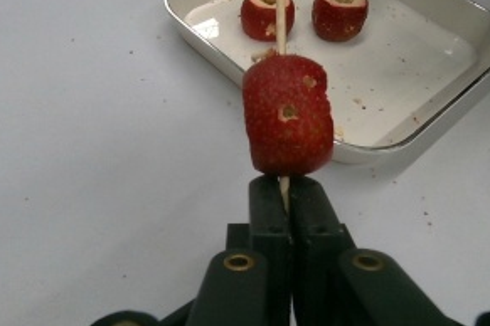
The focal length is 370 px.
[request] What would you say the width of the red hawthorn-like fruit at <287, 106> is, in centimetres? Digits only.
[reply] 2.0
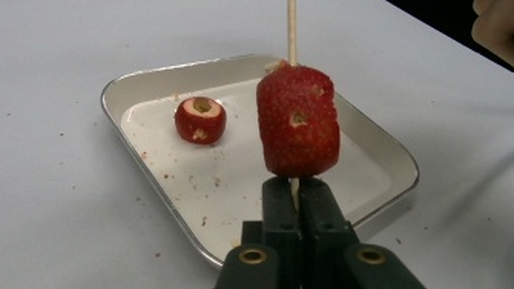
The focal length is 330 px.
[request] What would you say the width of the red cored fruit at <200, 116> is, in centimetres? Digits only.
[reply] 2.7
